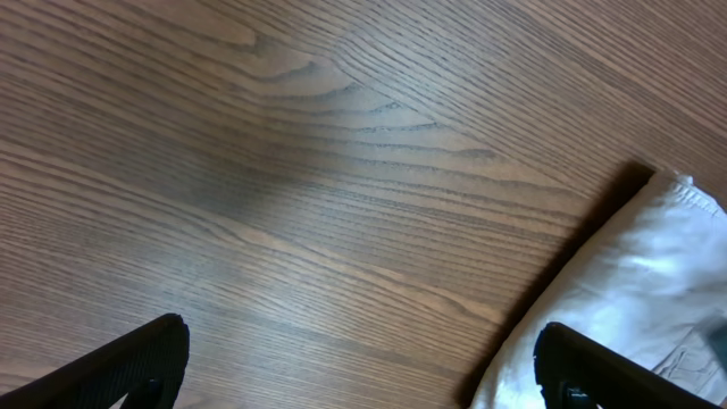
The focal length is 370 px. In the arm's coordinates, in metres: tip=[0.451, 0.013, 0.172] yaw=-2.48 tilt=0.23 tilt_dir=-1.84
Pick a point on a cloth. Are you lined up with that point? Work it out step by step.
Cloth: at (637, 289)
Where the gripper would land: (317, 174)
Gap right in the picture ≈ 0.257 m
Gap up in the picture ≈ -0.098 m
Picture right, in the arm's axes = (cos(yaw), sin(yaw)) = (cos(-2.48), sin(-2.48)) = (-0.789, -0.614)
Picture up, in the arm's axes = (-sin(yaw), cos(yaw)) = (0.614, -0.789)
Move = gap right · picture right + gap up · picture up = 0.257 · (-0.789, -0.614) + (-0.098) · (0.614, -0.789) = (-0.263, -0.080) m
Goal = tip + move = (0.451, 0.013) + (-0.263, -0.080) = (0.188, -0.067) m
Length of the move = √((-0.263)² + (-0.080)²) = 0.275 m
Lined up (within 0.02 m)? 0.275 ≥ 0.02, so no
